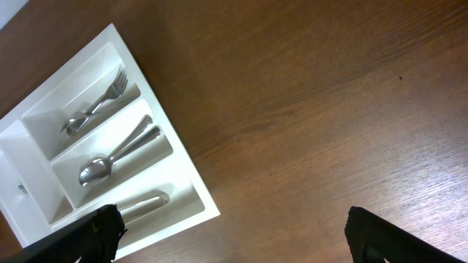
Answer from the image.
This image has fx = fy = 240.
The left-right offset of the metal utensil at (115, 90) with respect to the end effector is 209 millimeters to the left.
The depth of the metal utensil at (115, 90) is 420 millimeters.
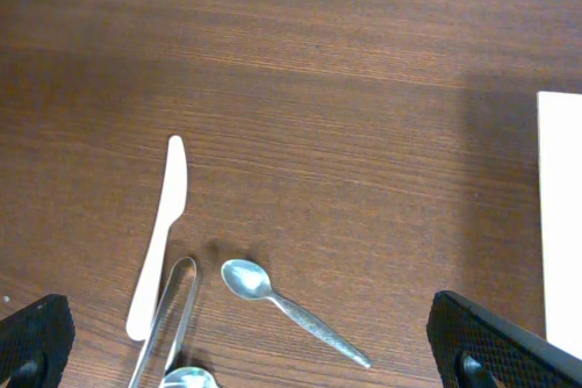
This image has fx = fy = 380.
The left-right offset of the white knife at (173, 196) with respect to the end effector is 72 millimeters to the left.
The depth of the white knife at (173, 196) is 339 millimeters.
